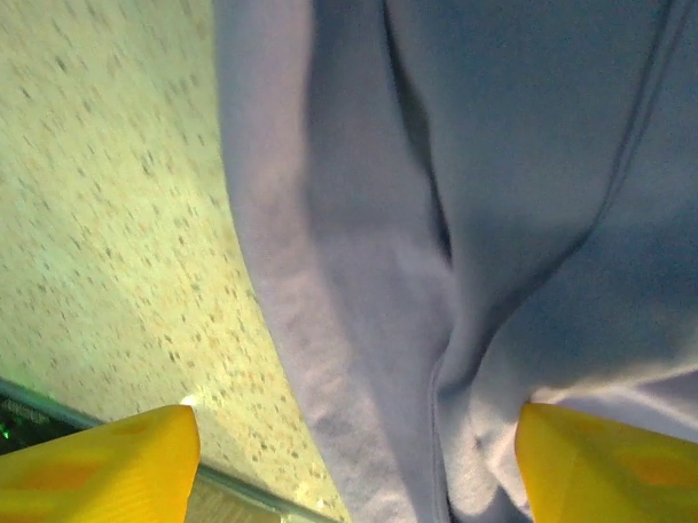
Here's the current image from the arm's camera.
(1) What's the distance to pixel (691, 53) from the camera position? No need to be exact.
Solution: approx. 0.08m
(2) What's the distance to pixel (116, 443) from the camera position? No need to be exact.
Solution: approx. 0.07m
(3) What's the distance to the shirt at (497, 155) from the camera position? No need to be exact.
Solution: approx. 0.10m
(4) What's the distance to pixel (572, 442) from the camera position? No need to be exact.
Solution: approx. 0.07m
